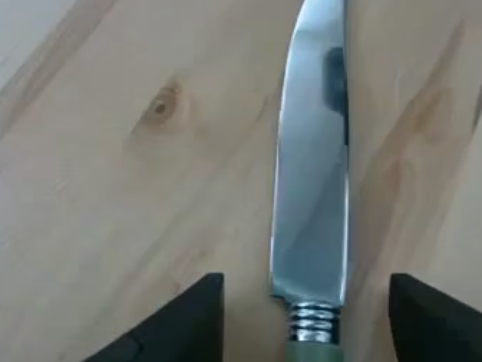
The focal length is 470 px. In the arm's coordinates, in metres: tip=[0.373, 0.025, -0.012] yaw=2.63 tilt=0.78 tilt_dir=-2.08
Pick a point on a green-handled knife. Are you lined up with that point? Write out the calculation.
Green-handled knife: at (314, 178)
Spot straight below the gripper: (309, 293)
Offset right in the picture ≈ 0.002 m
Offset up in the picture ≈ 0.029 m
Picture right, in the arm's axes = (cos(yaw), sin(yaw)) = (cos(2.63), sin(2.63)) = (-0.872, 0.490)
Picture up, in the arm's axes = (-sin(yaw), cos(yaw)) = (-0.490, -0.872)
Move = offset right * picture right + offset up * picture up = 0.002 * (-0.872, 0.490) + 0.029 * (-0.490, -0.872) = (-0.016, -0.024) m
New position = tip + move = (0.373, 0.025) + (-0.016, -0.024) = (0.357, 0.001) m
Distance to move = sqrt((-0.016)^2 + (-0.024)^2) = 0.029 m
Lined up (within 0.02 m)? 0.029 >= 0.02, so no
